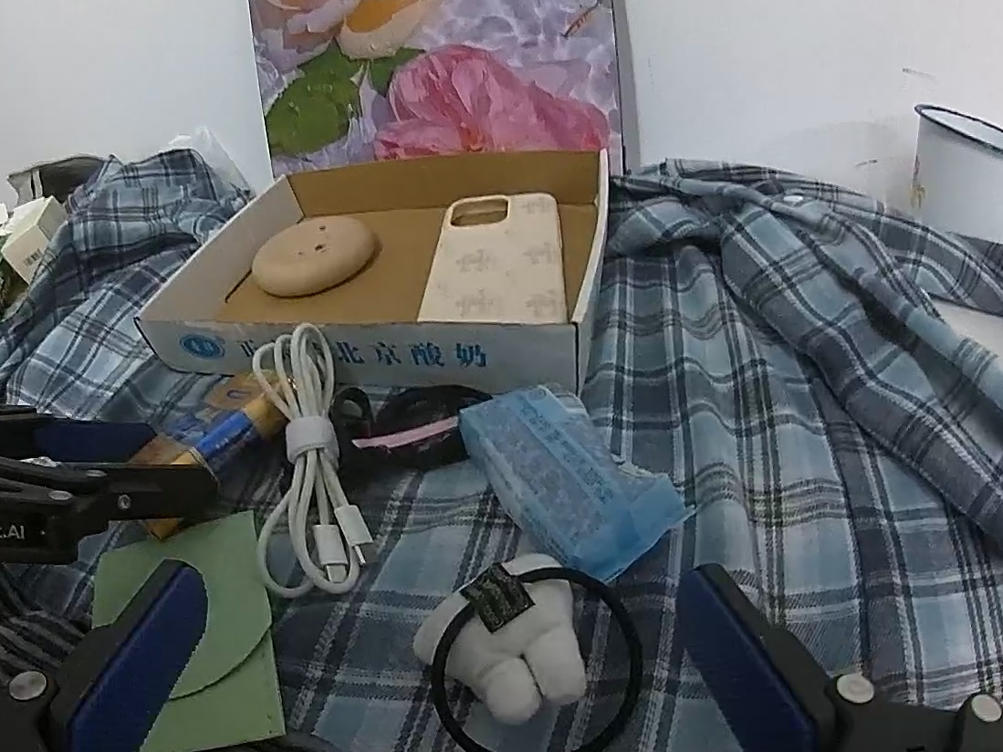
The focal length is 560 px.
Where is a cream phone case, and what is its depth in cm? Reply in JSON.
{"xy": [496, 254], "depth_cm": 29.4}
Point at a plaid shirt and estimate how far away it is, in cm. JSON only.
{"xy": [847, 509], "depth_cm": 15.1}
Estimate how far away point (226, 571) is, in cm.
17.6
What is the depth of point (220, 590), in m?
0.17
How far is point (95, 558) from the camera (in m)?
0.20
